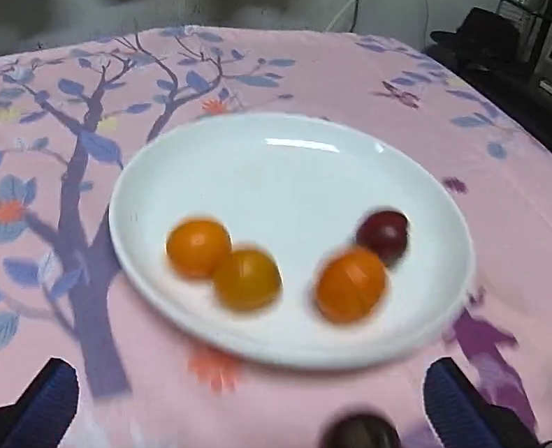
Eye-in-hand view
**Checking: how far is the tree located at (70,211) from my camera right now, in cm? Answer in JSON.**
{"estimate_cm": 29.1}

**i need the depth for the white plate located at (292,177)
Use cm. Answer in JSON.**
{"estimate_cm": 35.9}

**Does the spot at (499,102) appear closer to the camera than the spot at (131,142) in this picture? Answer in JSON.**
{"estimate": false}

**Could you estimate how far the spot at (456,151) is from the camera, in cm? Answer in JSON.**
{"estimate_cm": 44.8}

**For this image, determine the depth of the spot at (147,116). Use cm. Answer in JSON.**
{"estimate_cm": 39.6}

